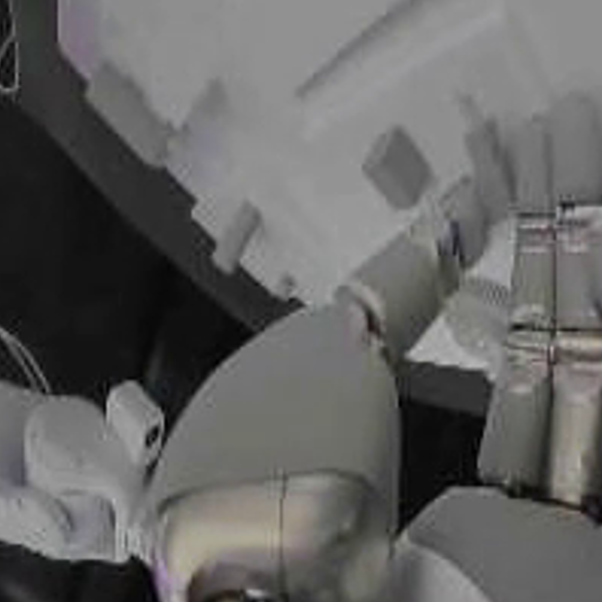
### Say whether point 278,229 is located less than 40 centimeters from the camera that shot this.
Yes

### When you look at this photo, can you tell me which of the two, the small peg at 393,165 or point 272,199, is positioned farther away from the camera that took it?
point 272,199

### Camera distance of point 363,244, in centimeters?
24.3

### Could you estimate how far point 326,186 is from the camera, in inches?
8.5

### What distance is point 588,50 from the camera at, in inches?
3.3

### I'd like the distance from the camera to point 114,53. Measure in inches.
9.2

